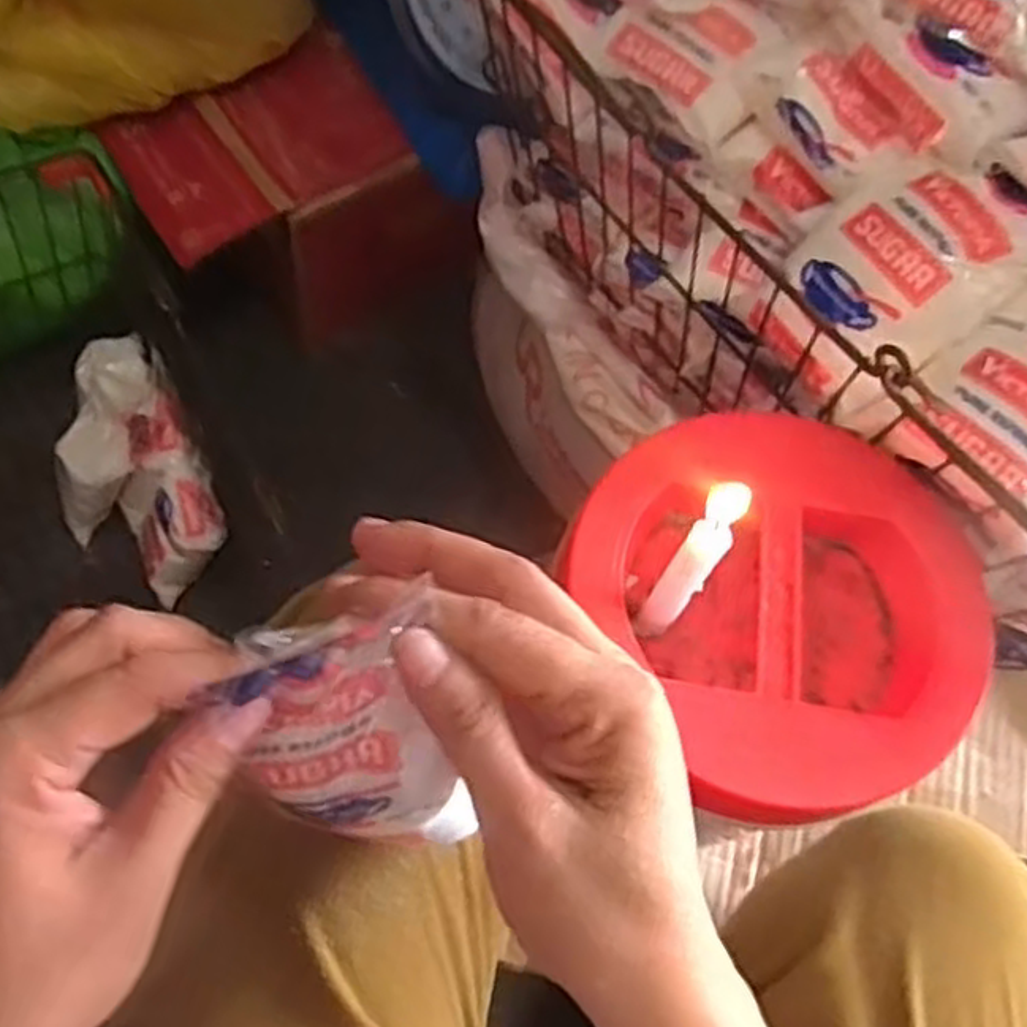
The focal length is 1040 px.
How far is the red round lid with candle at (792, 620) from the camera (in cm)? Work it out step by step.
Edges: (680, 422), (906, 792)
Physical size ≈ 16.0 cm
Size in the image = √((906 - 680)² + (792 - 422)²) = 434 px
Depth = focal length · physical size / size in the image = 1040 · 16.0 / 434 = 38.3 cm
